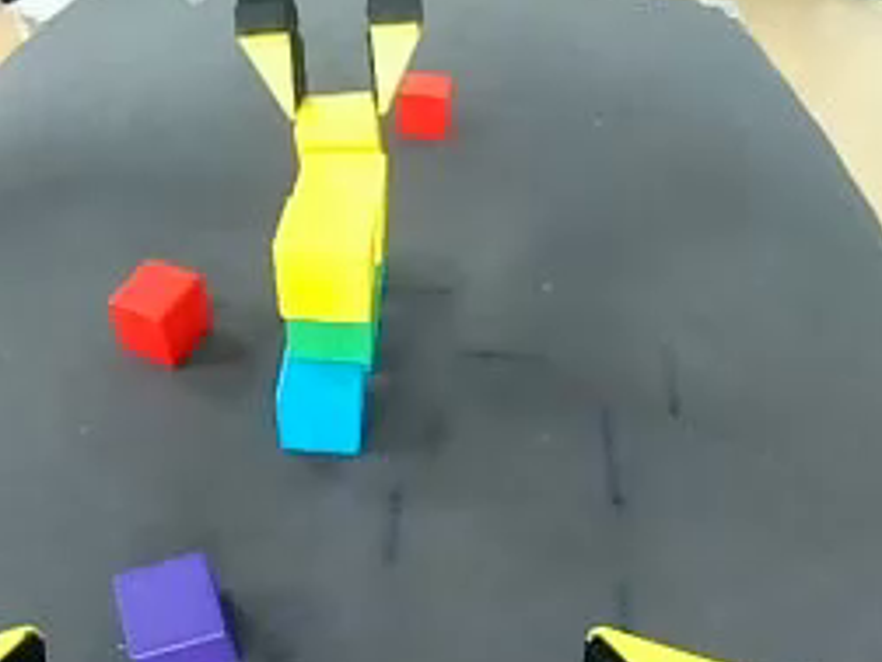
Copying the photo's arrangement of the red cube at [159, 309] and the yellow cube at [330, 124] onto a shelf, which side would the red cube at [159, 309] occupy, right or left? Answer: left
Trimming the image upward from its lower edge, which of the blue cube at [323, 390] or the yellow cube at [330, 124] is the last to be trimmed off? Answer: the yellow cube
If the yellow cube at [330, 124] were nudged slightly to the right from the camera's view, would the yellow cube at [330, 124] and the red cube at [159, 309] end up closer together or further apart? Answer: further apart
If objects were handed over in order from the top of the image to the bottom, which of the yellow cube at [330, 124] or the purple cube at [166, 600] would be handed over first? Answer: the yellow cube
